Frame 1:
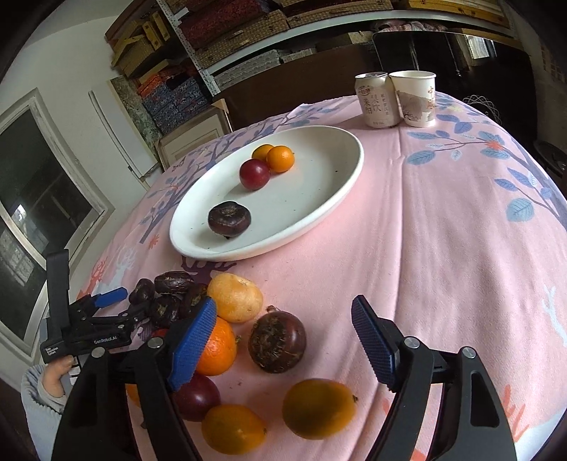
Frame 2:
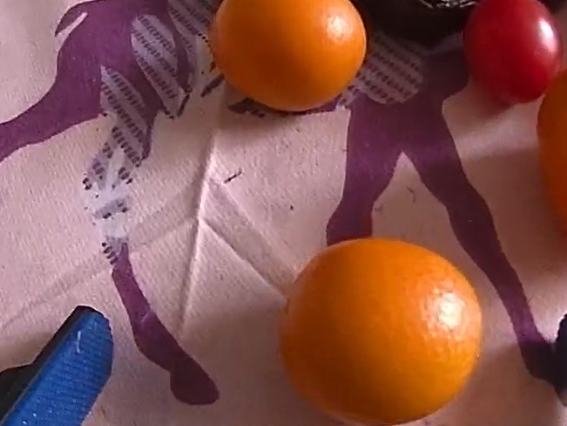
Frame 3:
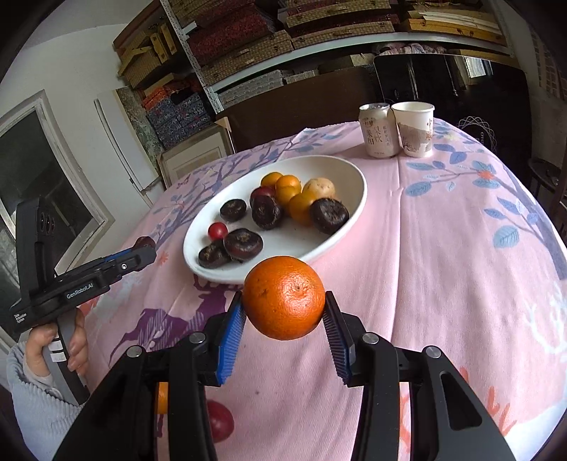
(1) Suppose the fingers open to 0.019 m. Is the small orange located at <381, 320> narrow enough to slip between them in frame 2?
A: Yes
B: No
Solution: B
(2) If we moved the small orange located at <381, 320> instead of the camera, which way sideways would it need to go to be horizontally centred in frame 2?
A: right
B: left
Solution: B
